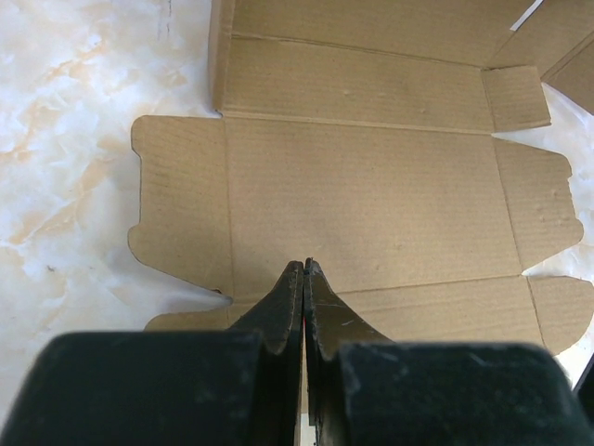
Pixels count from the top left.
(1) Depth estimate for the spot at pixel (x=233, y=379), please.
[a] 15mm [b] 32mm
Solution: b
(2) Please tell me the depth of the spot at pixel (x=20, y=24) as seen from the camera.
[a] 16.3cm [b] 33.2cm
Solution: a
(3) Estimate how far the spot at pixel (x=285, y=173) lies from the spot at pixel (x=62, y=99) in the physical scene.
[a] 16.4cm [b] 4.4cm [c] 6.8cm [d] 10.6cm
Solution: d
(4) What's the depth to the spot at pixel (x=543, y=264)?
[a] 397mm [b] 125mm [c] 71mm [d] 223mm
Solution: d
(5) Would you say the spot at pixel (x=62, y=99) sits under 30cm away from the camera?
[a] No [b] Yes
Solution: b
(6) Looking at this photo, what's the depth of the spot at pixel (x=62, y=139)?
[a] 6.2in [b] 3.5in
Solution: a
